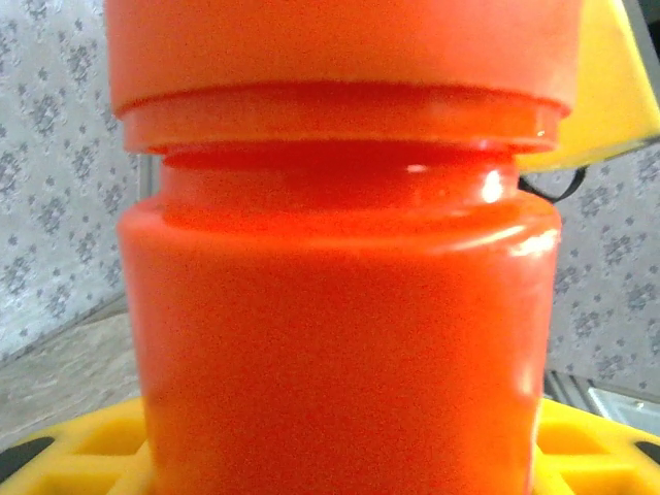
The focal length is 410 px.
straight-line distance the surface at (106, 204) to the bottle at (340, 310) (centimetres):
69.5
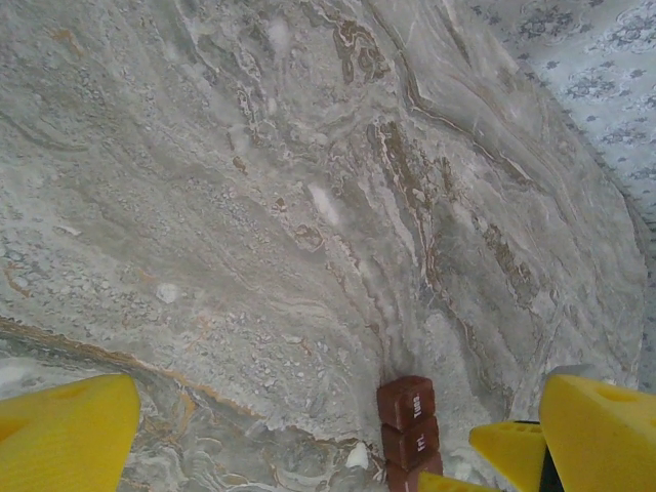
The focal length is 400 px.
straight-line distance the containers at (408, 411) to the surface at (221, 369) (centimetres):
13.9
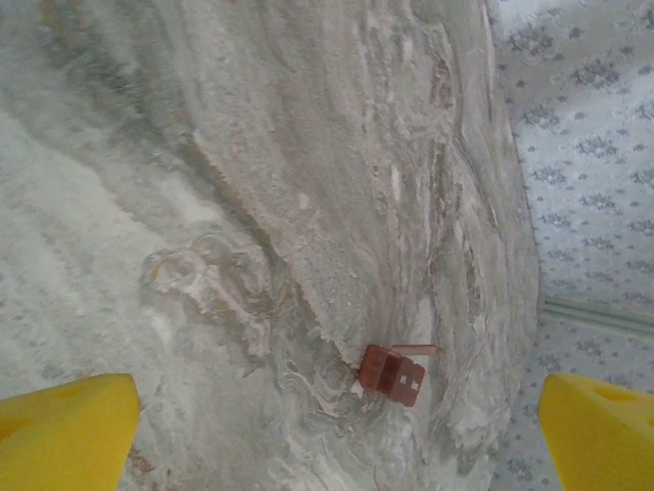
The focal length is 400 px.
straight-line distance the marble worktop at (255, 205) to the patterned wall at (582, 133) (centimetres):
50.4
